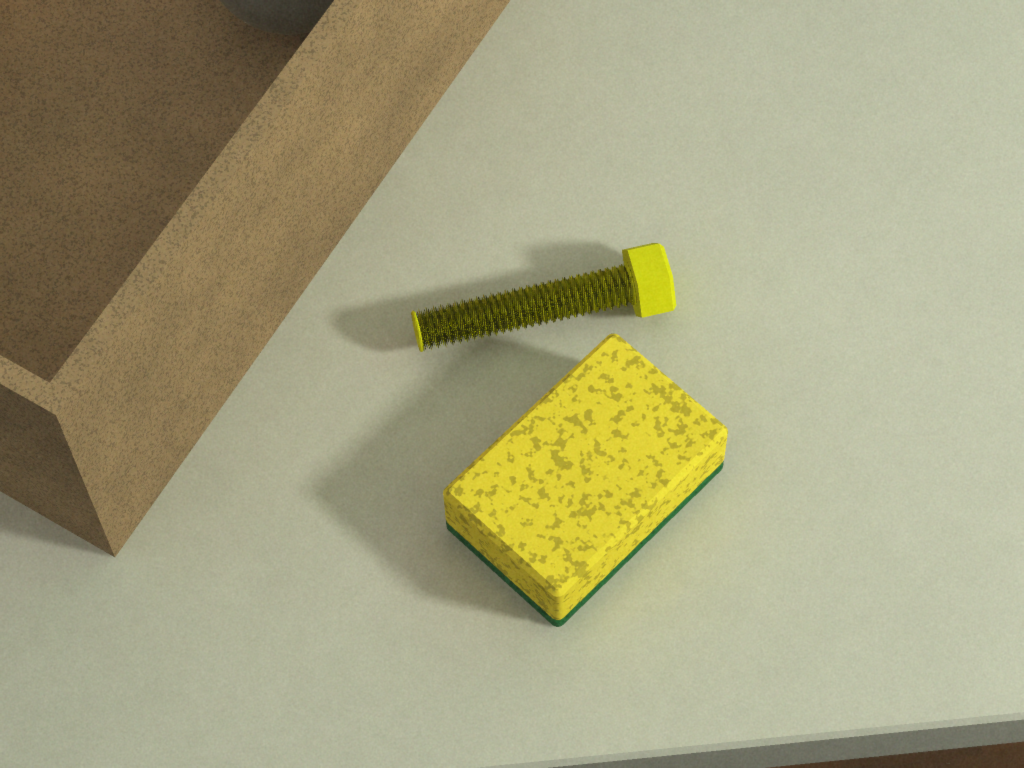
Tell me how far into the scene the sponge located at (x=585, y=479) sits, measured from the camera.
roughly 0.894m
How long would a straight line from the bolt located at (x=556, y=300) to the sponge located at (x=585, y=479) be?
roughly 0.078m
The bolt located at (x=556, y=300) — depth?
roughly 0.939m
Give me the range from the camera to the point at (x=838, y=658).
roughly 0.898m
